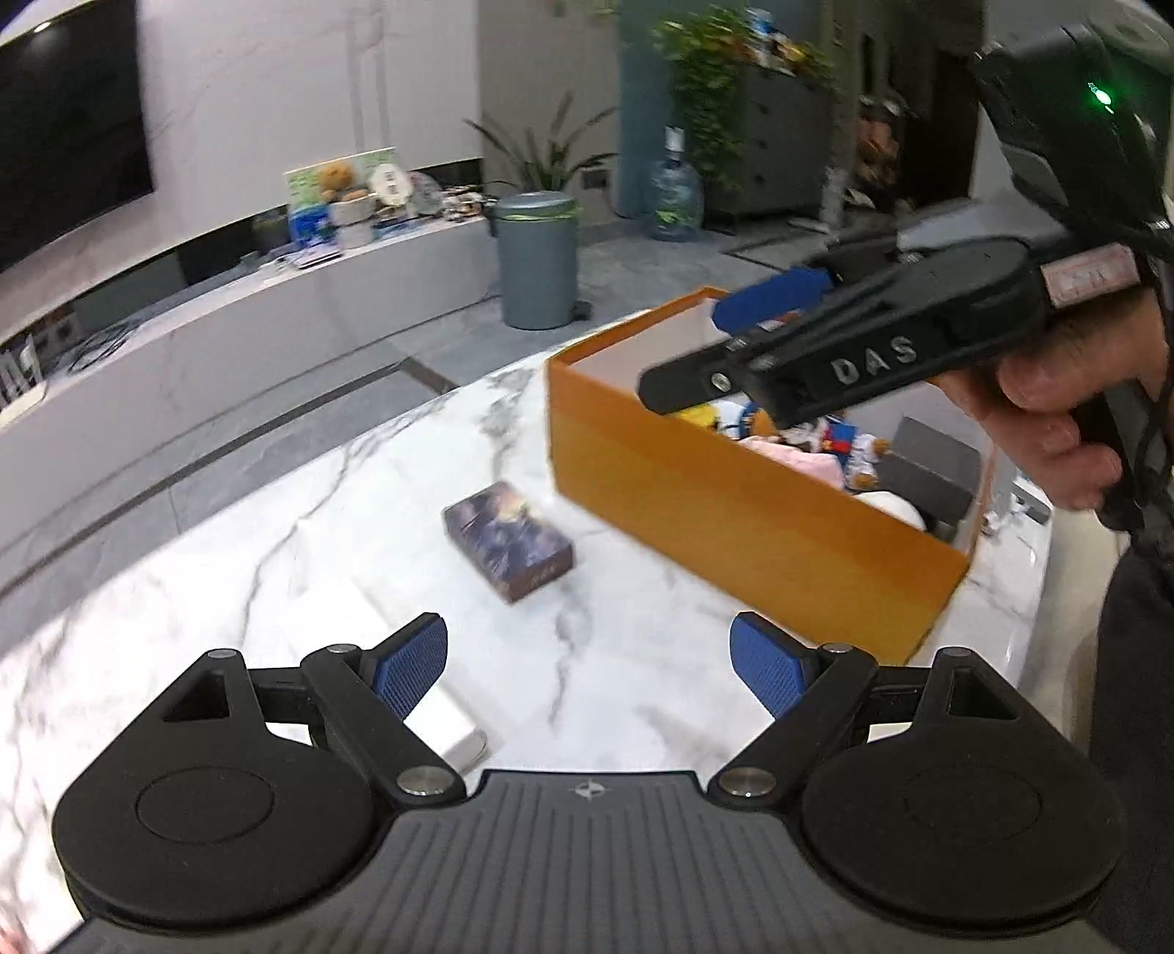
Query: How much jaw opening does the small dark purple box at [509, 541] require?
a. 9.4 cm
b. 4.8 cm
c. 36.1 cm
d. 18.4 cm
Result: b
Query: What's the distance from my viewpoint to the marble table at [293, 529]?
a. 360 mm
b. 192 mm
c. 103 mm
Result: a
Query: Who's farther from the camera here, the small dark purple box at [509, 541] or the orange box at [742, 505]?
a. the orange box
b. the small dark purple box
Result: b
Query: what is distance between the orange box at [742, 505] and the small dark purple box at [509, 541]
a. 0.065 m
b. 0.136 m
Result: b
